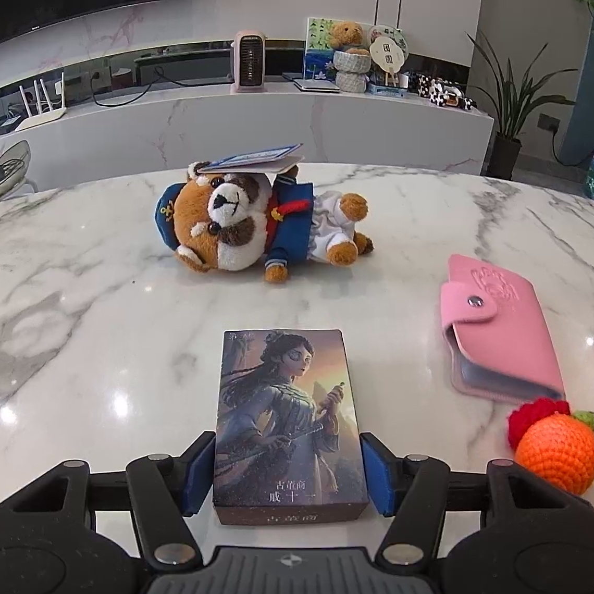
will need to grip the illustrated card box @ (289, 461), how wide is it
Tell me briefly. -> Something like 5.1 cm.
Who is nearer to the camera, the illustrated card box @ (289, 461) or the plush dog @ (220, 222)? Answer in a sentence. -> It's the illustrated card box.
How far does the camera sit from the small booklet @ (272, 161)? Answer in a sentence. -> I'd estimate 19.8 cm.
